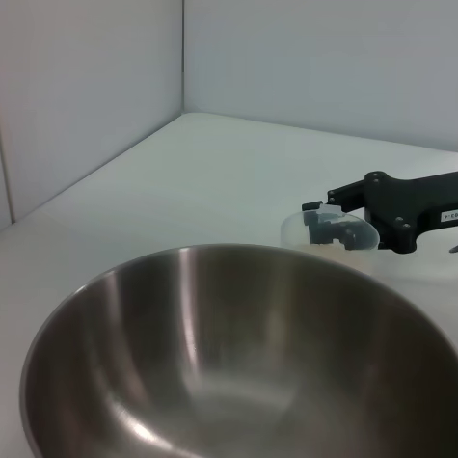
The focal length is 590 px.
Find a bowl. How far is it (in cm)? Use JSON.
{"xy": [251, 362], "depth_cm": 40.5}
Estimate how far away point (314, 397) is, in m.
0.383
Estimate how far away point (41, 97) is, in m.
0.590
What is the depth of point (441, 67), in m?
0.726
